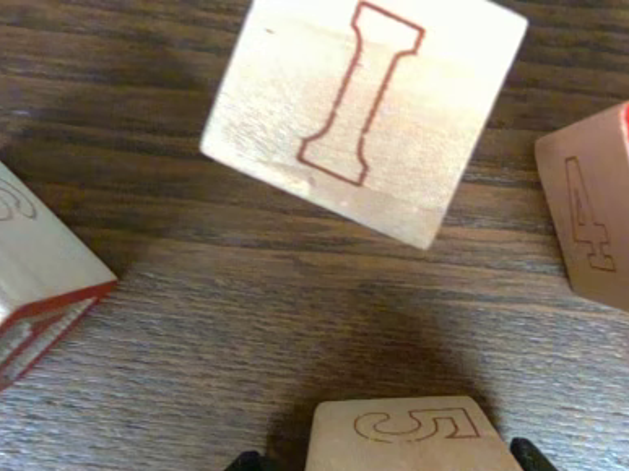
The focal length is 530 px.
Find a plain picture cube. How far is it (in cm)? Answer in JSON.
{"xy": [361, 83], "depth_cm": 6.5}
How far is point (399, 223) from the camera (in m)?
0.07
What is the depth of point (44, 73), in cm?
9.2
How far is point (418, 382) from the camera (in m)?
0.10
